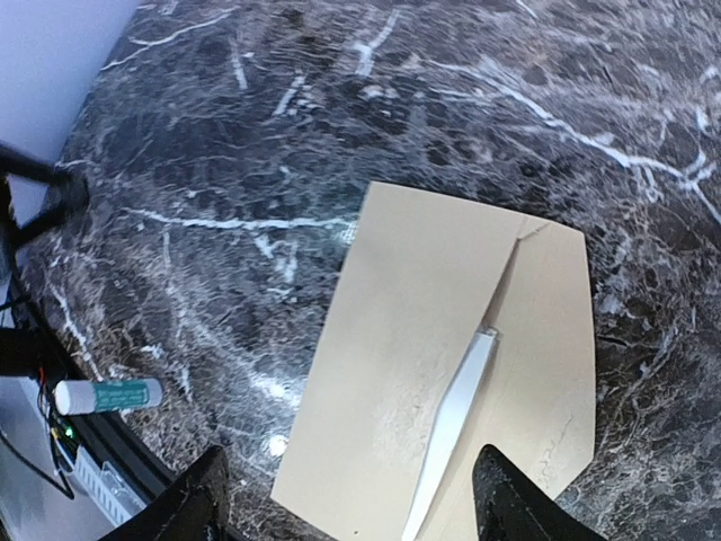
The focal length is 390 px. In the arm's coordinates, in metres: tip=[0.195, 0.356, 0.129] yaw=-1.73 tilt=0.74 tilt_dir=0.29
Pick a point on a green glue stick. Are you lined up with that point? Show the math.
Green glue stick: pixel (79, 397)
Spot straight below the gripper: (428, 409)
Offset right in the image: about -0.217 m
Offset up in the image: about -0.010 m, after correcting for the viewing angle (in raw pixels, the point is above the landing spot)
Image right, in the arm's axes = (cos(yaw), sin(yaw)) = (cos(-1.73), sin(-1.73)) = (-0.159, -0.987)
Image up, in the arm's axes = (-sin(yaw), cos(yaw)) = (0.987, -0.159)
Move = offset right * image right + offset up * image up = -0.217 * (-0.159, -0.987) + (-0.010) * (0.987, -0.159) = (0.025, 0.216) m
New position = tip + move = (0.195, 0.356) + (0.025, 0.216) = (0.220, 0.572) m
Length of the move = sqrt(0.025^2 + 0.216^2) = 0.217 m
Lined up (within 0.02 m)? 0.217 >= 0.02, so no
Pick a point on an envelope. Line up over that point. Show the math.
Envelope: pixel (442, 267)
Spot straight below the gripper: (428, 409)
Offset right in the image: about 0.009 m
Offset up in the image: about 0.074 m
Image right, in the arm's axes = (cos(yaw), sin(yaw)) = (cos(-1.73), sin(-1.73)) = (-0.159, -0.987)
Image up, in the arm's axes = (-sin(yaw), cos(yaw)) = (0.987, -0.159)
Move = offset right * image right + offset up * image up = 0.009 * (-0.159, -0.987) + 0.074 * (0.987, -0.159) = (0.072, -0.021) m
New position = tip + move = (0.195, 0.356) + (0.072, -0.021) = (0.267, 0.335) m
Length of the move = sqrt(0.072^2 + (-0.021)^2) = 0.075 m
Lined up before moving (within 0.02 m)? 0.075 >= 0.02, so no
